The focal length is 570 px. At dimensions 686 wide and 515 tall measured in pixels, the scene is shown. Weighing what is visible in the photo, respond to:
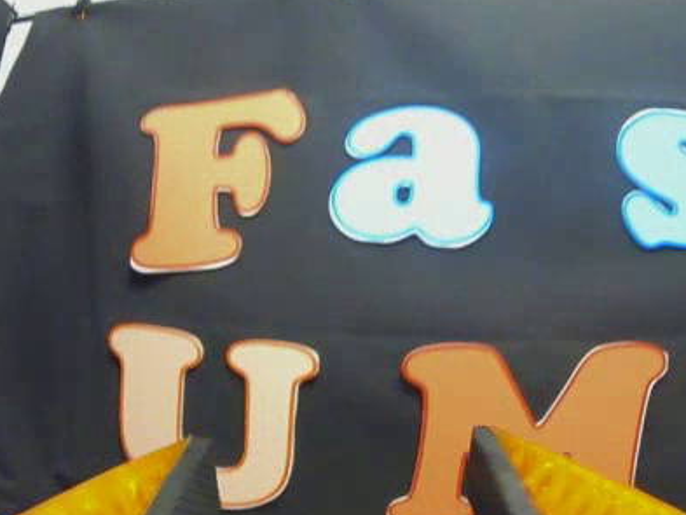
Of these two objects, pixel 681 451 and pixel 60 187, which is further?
pixel 60 187

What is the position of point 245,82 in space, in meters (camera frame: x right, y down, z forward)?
(-0.133, -0.268, 0.717)

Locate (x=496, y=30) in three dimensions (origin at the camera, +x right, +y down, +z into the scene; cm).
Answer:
(20.5, -33.2, 65.6)

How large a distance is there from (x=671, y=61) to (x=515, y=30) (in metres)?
0.216

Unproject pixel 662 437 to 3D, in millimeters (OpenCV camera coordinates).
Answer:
(379, 255, 559)

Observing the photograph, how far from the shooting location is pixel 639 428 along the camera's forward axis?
56.1cm

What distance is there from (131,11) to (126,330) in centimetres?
56.0

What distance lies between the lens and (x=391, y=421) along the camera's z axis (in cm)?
64.2

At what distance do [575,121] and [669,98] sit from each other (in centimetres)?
13.7

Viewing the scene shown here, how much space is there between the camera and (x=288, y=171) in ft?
2.266

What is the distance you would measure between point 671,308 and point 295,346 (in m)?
0.447

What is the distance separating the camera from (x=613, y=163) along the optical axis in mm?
597

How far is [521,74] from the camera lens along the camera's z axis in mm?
640

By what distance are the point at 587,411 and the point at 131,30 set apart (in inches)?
34.41

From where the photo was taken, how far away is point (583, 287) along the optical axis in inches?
23.41

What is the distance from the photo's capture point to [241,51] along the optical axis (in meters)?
0.720

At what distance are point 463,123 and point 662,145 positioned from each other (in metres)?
0.251

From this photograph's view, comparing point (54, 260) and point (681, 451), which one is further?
point (54, 260)

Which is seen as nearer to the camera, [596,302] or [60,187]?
[596,302]

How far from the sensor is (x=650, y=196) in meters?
0.580

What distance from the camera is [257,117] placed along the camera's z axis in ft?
2.316
